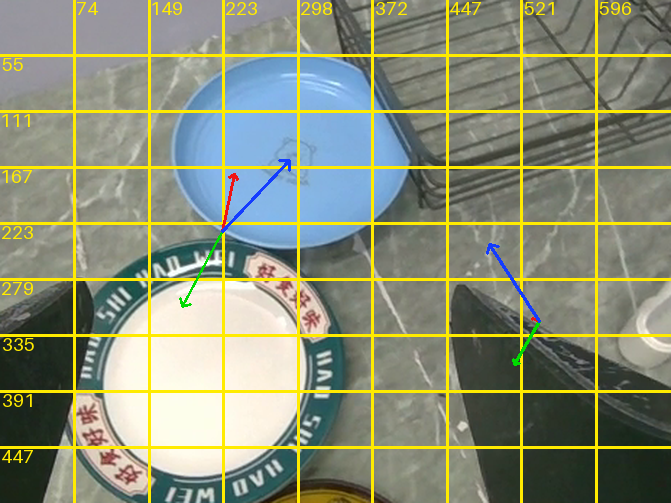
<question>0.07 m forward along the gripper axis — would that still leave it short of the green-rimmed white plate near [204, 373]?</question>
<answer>yep</answer>
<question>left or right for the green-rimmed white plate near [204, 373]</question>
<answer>left</answer>
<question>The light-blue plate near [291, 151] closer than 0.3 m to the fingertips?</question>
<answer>nope</answer>
